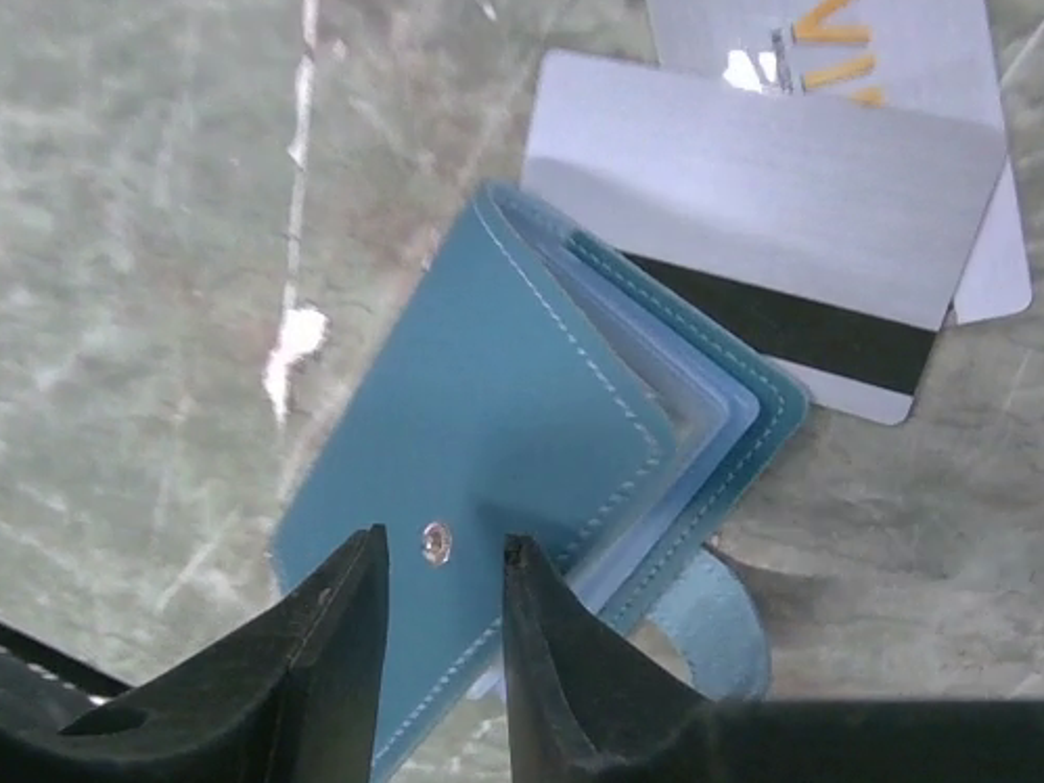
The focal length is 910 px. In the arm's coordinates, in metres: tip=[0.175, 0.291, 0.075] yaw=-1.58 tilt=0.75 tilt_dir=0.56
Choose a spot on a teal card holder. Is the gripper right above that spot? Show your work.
Teal card holder: at (492, 398)
Where the gripper would land: (488, 516)
Offset right in the picture: about -0.002 m
Offset up in the picture: about 0.020 m
Picture right, in the arm's axes = (cos(yaw), sin(yaw)) = (cos(-1.58), sin(-1.58)) = (-0.009, -1.000)
Picture up, in the arm's axes = (-sin(yaw), cos(yaw)) = (1.000, -0.009)
Move = offset right * picture right + offset up * picture up = -0.002 * (-0.009, -1.000) + 0.020 * (1.000, -0.009) = (0.020, 0.002) m
Target = tip + move = (0.175, 0.291) + (0.020, 0.002) = (0.195, 0.293) m
Length of the move = sqrt(0.020^2 + 0.002^2) = 0.02010 m
Lined up (within 0.02 m)? 0.02010 >= 0.02, so no
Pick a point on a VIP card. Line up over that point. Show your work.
VIP card: at (869, 21)
Where the gripper would land: (488, 516)
Offset right in the picture: about 0.052 m
Offset up in the picture: about 0.085 m
Picture right, in the arm's axes = (cos(yaw), sin(yaw)) = (cos(-1.58), sin(-1.58)) = (-0.009, -1.000)
Picture up, in the arm's axes = (-sin(yaw), cos(yaw)) = (1.000, -0.009)
Move = offset right * picture right + offset up * picture up = 0.052 * (-0.009, -1.000) + 0.085 * (1.000, -0.009) = (0.085, -0.053) m
Target = tip + move = (0.175, 0.291) + (0.085, -0.053) = (0.260, 0.238) m
Length of the move = sqrt(0.085^2 + (-0.053)^2) = 0.100 m
Lined up before moving (within 0.02 m)? 0.100 >= 0.02, so no
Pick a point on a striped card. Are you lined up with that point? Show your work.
Striped card: at (775, 231)
Where the gripper would land: (488, 516)
Offset right in the picture: about 0.039 m
Offset up in the picture: about 0.049 m
Picture right, in the arm's axes = (cos(yaw), sin(yaw)) = (cos(-1.58), sin(-1.58)) = (-0.009, -1.000)
Picture up, in the arm's axes = (-sin(yaw), cos(yaw)) = (1.000, -0.009)
Move = offset right * picture right + offset up * picture up = 0.039 * (-0.009, -1.000) + 0.049 * (1.000, -0.009) = (0.049, -0.039) m
Target = tip + move = (0.175, 0.291) + (0.049, -0.039) = (0.224, 0.252) m
Length of the move = sqrt(0.049^2 + (-0.039)^2) = 0.063 m
Lined up (within 0.02 m)? 0.063 >= 0.02, so no
